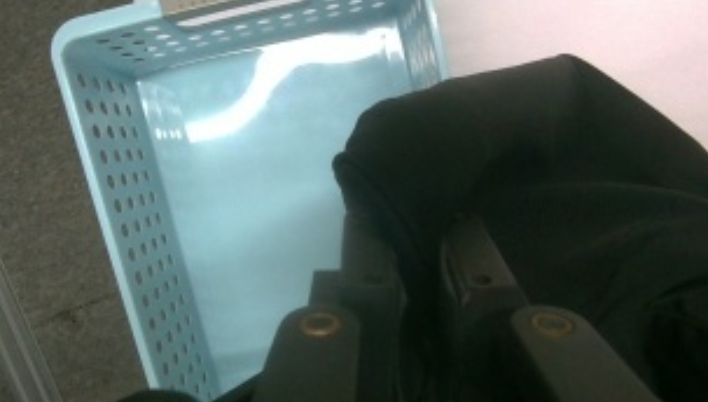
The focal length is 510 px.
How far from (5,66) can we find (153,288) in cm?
91.6

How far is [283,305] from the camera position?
0.38 metres

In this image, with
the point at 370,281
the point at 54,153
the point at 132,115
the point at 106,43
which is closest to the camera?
the point at 370,281

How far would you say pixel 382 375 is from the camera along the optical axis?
0.08 metres

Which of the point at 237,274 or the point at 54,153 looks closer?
the point at 237,274

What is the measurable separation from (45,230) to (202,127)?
84.3 centimetres

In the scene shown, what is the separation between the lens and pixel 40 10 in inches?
38.30

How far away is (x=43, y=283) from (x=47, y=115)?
34.1cm

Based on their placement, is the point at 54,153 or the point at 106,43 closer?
the point at 106,43

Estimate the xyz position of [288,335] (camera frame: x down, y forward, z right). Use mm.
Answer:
(19, 71, -9)

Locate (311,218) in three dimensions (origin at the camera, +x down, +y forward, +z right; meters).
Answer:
(0.013, 0.370, -0.030)

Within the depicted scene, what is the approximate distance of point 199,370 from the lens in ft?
1.16

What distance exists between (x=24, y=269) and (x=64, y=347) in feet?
0.59

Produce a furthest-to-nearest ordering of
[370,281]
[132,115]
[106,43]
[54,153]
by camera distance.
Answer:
[54,153]
[132,115]
[106,43]
[370,281]

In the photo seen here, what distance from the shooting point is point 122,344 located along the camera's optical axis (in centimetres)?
105.5

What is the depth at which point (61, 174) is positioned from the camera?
1.01 m

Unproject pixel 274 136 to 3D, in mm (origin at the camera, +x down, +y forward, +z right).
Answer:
(-45, 363, -56)

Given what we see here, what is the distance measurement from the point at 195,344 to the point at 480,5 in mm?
313

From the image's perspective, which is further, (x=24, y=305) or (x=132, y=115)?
(x=24, y=305)

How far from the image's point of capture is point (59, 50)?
0.27 m

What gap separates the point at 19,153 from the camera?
100.2cm

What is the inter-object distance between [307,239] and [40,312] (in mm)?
930

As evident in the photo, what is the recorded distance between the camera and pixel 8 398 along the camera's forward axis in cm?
104.8
